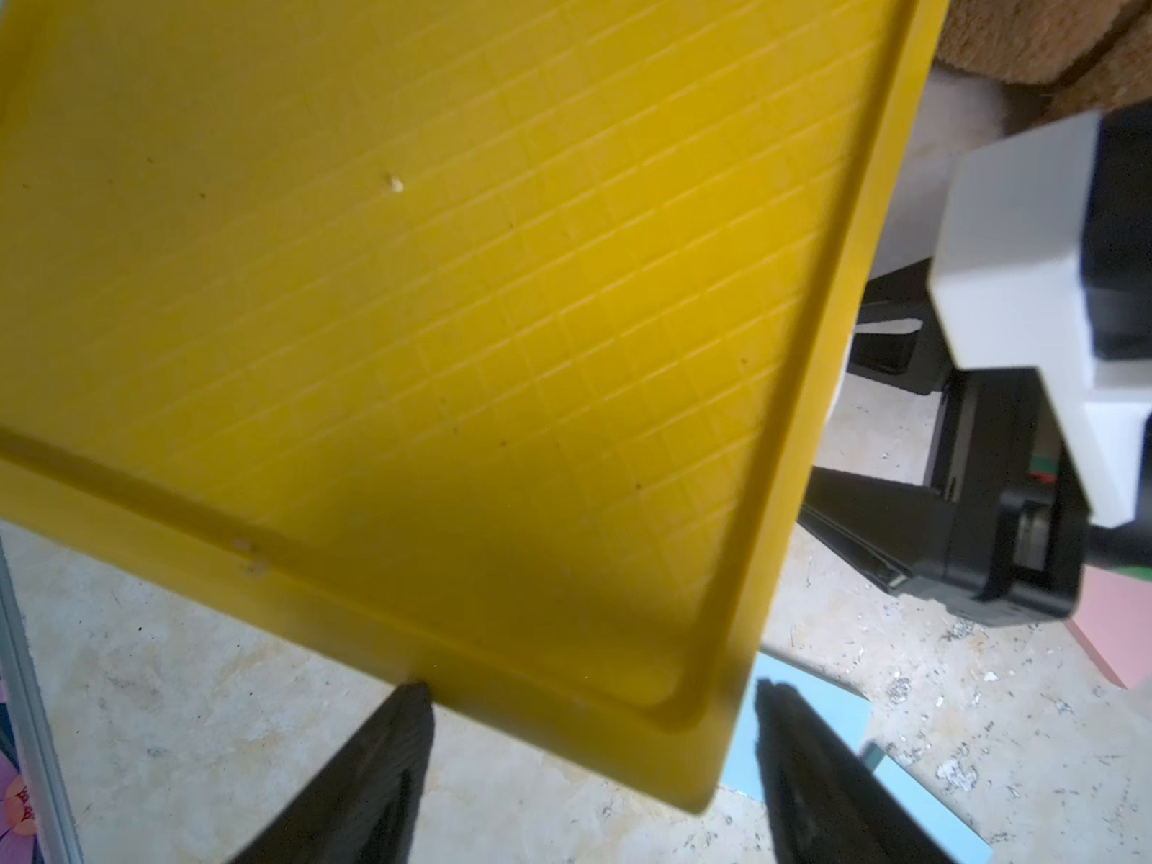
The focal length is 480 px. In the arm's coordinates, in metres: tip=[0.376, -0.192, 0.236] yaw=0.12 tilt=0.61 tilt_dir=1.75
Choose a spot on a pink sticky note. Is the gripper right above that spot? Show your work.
Pink sticky note: pixel (1136, 619)
Spot straight below the gripper: (602, 708)
Error right in the image ~ 0.319 m
Error up in the image ~ -0.026 m (measured in the arm's xy plane; from this camera angle, the point appears above the landing spot)
Image right, in the arm's axes = (cos(yaw), sin(yaw)) = (cos(0.12), sin(0.12)) = (0.993, 0.120)
Image up, in the arm's axes = (-sin(yaw), cos(yaw)) = (-0.120, 0.993)
Move = error right * image right + error up * image up = 0.319 * (0.993, 0.120) + (-0.026) * (-0.120, 0.993) = (0.320, 0.012) m
Target = tip + move = (0.376, -0.192) + (0.320, 0.012) = (0.696, -0.180) m
Distance to move = sqrt(0.320**2 + 0.012**2) = 0.320 m
Lined up (within 0.02 m)? 0.320 >= 0.02, so no
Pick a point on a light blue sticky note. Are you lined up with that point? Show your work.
Light blue sticky note: pixel (838, 706)
Spot straight below the gripper: (602, 708)
Error right in the image ~ 0.138 m
Error up in the image ~ -0.077 m
Image right, in the arm's axes = (cos(yaw), sin(yaw)) = (cos(0.12), sin(0.12)) = (0.993, 0.120)
Image up, in the arm's axes = (-sin(yaw), cos(yaw)) = (-0.120, 0.993)
Move = error right * image right + error up * image up = 0.138 * (0.993, 0.120) + (-0.077) * (-0.120, 0.993) = (0.146, -0.060) m
Target = tip + move = (0.376, -0.192) + (0.146, -0.060) = (0.522, -0.252) m
Distance to move = sqrt(0.146**2 + (-0.060)**2) = 0.158 m
Lined up (within 0.02 m)? 0.158 >= 0.02, so no
